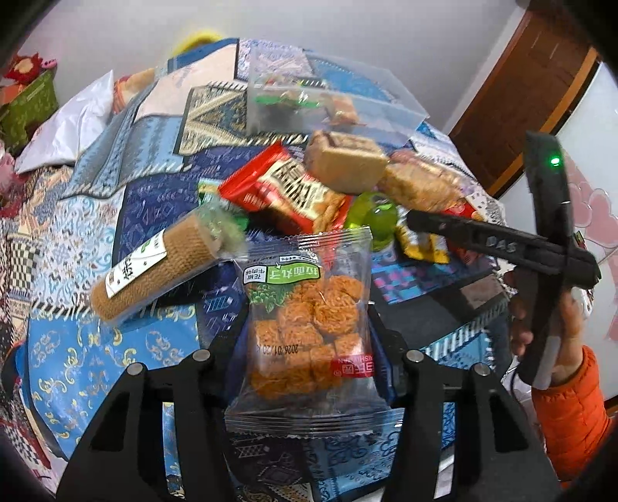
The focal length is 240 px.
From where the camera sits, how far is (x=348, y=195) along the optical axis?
0.24m

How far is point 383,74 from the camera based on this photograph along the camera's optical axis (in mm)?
341

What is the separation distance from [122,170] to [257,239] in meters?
0.21

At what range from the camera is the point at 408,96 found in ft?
1.00

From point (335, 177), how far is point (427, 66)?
1.86m

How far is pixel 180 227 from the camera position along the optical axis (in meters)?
0.13

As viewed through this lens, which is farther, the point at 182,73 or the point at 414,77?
the point at 414,77

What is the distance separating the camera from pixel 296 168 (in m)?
0.20

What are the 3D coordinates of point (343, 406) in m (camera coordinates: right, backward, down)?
(0.015, -0.084, 0.066)

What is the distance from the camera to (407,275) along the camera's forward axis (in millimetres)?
191

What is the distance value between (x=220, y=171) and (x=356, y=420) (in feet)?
0.78

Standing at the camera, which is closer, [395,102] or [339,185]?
[339,185]

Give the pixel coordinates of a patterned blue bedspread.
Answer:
(93, 348)

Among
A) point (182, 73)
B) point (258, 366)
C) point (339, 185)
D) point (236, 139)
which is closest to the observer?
point (258, 366)

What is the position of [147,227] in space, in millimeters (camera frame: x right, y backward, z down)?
(-147, -179, -20)

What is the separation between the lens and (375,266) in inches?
7.60

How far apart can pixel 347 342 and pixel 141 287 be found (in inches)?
4.81

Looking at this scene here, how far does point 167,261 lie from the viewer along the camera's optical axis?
12.2cm

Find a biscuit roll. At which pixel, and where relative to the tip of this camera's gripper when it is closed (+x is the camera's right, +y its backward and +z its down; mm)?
(155, 267), offset (-92, 10, -24)
